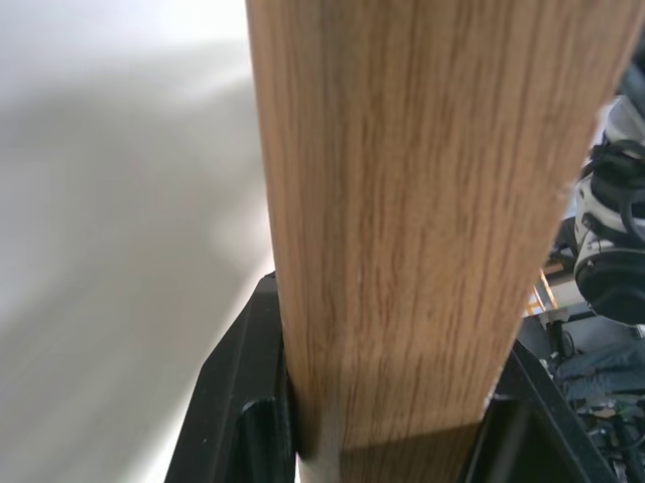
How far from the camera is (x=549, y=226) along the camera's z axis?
5.3 cm

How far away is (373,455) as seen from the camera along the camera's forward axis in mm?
63

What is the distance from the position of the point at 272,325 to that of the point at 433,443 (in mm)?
33

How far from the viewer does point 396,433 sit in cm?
6.1

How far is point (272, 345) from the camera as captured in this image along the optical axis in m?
0.07

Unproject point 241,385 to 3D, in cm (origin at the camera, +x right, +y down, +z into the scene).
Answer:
(-1.2, 2.2, 6.1)

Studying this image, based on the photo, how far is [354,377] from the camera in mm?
56

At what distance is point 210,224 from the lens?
210 millimetres

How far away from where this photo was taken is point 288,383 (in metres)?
0.06

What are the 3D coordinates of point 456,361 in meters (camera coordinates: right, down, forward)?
(0.019, 0.017, 0.056)

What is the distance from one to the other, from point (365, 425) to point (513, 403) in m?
0.02

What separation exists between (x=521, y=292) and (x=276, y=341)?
0.04 metres

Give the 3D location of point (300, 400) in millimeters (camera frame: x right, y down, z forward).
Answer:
(-3, 25, 62)

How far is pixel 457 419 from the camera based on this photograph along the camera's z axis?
0.06 meters

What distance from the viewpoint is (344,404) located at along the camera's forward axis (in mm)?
58

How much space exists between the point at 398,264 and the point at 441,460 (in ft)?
0.12
